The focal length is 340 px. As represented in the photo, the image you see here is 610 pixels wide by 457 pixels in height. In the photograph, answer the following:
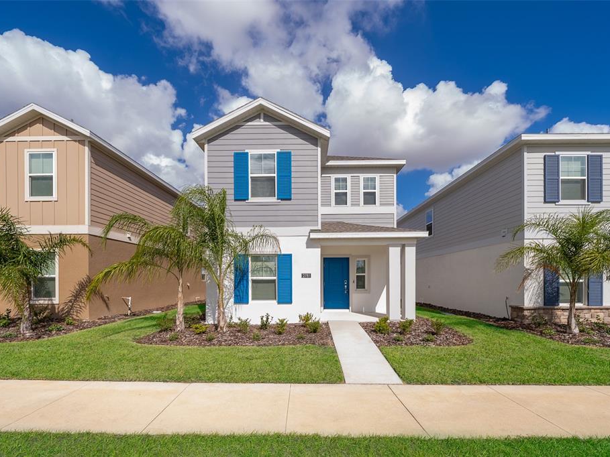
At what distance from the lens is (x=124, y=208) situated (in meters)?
13.8

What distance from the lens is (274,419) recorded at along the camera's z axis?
460cm

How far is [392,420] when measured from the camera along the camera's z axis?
4610 mm

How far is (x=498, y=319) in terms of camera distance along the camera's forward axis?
12.8m

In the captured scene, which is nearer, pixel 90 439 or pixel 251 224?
pixel 90 439

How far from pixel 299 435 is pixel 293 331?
5.79 metres

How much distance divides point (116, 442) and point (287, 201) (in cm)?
821

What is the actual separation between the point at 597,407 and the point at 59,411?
7822mm

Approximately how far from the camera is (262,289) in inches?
443

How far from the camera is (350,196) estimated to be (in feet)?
49.9

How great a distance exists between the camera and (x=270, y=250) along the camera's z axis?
1119 cm

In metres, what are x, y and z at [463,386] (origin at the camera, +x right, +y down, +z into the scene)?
(2.71, 2.71, 5.85)

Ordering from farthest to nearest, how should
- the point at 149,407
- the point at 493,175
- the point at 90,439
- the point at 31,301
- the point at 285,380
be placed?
the point at 493,175, the point at 31,301, the point at 285,380, the point at 149,407, the point at 90,439

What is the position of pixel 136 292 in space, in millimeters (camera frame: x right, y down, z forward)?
(-6995, 2659, 14247)

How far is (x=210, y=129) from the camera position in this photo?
11032 mm

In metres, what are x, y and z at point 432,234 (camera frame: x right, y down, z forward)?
(7.60, 0.34, 20.40)

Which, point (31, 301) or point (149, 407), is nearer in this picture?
point (149, 407)

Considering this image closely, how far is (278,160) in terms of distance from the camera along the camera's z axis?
11.3 metres

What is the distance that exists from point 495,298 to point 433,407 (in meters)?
10.2

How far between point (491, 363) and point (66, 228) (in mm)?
12826

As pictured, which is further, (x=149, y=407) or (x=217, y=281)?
(x=217, y=281)

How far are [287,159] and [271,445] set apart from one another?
876cm

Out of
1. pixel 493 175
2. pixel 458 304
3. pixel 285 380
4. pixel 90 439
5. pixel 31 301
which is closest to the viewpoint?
pixel 90 439
